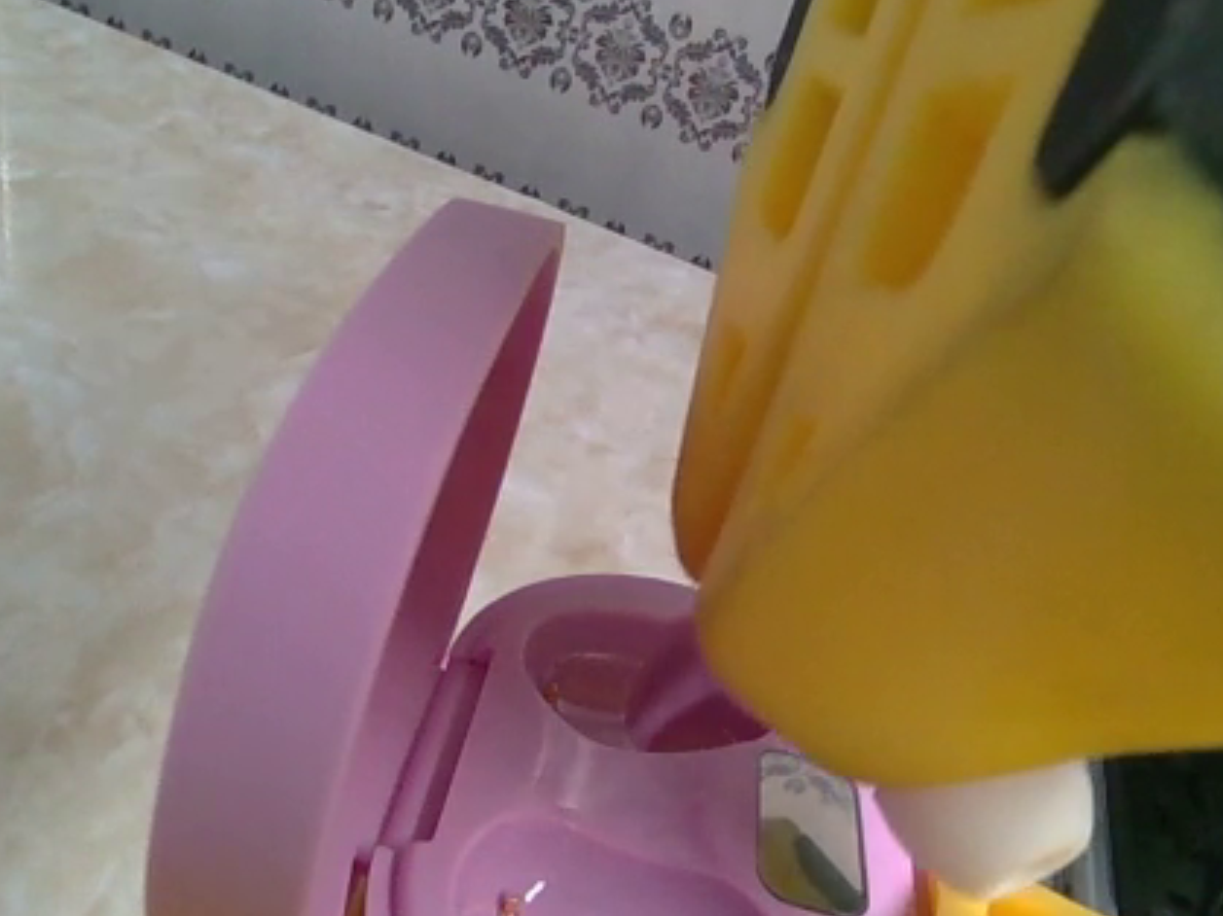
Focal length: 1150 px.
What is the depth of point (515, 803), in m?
0.080
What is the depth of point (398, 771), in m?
0.080
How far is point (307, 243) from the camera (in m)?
0.553
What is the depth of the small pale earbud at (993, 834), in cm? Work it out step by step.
Actual size ≈ 1.1 cm
Opposite edges: (904, 847), (1092, 821)
Size in pixels = √((1092 − 904)² + (847 − 821)²) = 190 px
Depth = focal length × actual size ÷ size in pixels = 1150 × 1.1 ÷ 190 = 6.7 cm
